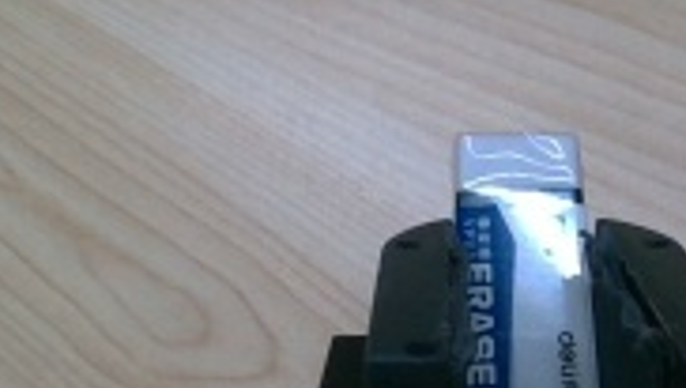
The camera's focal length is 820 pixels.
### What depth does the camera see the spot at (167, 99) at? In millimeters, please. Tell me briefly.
Approximately 176mm.

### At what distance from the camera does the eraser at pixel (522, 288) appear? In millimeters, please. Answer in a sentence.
The camera is 94mm from the eraser at pixel (522, 288).

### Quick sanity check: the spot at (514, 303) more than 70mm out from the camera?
yes

